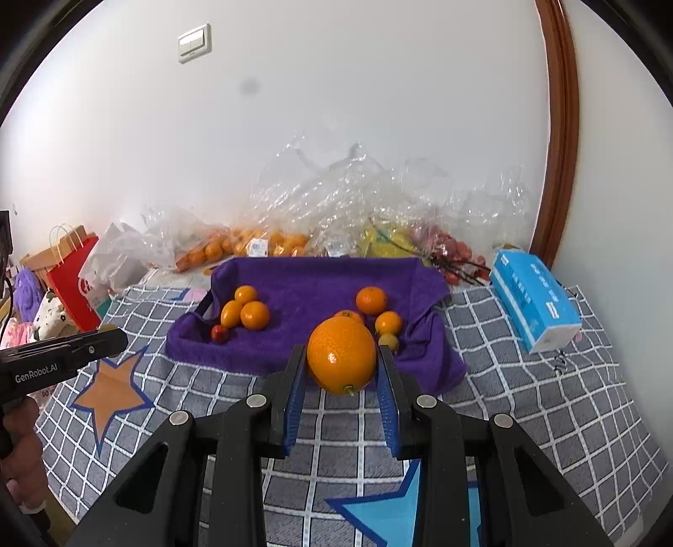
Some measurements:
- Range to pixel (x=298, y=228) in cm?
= 49
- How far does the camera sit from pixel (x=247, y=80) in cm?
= 37
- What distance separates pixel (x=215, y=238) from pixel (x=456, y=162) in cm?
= 54
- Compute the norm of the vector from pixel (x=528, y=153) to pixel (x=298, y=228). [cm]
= 53
